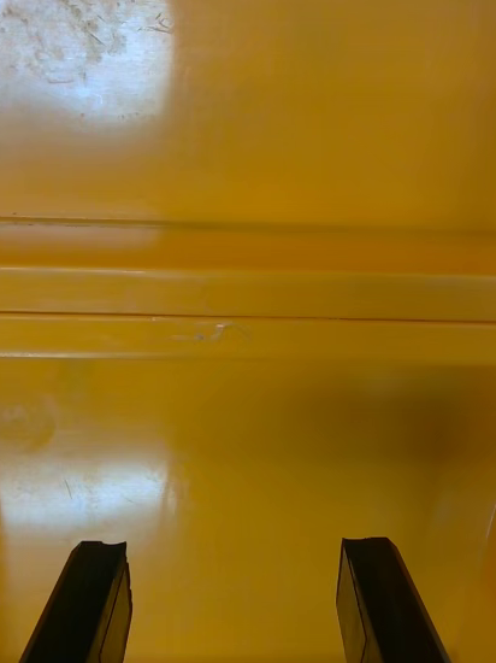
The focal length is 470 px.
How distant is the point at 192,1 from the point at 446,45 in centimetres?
9.8

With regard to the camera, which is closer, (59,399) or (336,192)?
(336,192)

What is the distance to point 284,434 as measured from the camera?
238 mm

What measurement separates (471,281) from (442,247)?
4.1 centimetres

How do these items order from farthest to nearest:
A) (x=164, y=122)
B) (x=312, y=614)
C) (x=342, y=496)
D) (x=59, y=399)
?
1. (x=312, y=614)
2. (x=342, y=496)
3. (x=59, y=399)
4. (x=164, y=122)

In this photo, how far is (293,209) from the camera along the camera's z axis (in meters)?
0.200

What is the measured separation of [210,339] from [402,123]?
12.0cm

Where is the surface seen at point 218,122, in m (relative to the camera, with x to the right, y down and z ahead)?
(-0.012, -0.083, 0.187)

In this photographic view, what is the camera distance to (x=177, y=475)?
0.243m

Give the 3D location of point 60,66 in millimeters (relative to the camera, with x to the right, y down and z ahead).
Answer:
(-71, -101, 178)

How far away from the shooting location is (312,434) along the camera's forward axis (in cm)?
23.9

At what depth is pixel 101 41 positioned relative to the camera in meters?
0.175

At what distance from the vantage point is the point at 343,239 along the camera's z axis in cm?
19.5

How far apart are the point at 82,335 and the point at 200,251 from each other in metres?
0.049

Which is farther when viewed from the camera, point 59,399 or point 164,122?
point 59,399

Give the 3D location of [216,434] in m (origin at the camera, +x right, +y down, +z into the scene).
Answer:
(-0.016, 0.051, 0.236)

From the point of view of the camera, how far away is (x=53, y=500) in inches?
9.67

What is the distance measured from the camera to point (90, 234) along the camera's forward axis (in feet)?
0.589

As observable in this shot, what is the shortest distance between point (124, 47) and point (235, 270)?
10.3cm

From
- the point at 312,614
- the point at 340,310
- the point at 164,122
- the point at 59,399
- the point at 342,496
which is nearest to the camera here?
the point at 340,310

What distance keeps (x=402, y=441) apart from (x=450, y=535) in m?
0.073

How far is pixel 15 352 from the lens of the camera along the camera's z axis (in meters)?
0.151

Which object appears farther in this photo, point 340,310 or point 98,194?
point 98,194
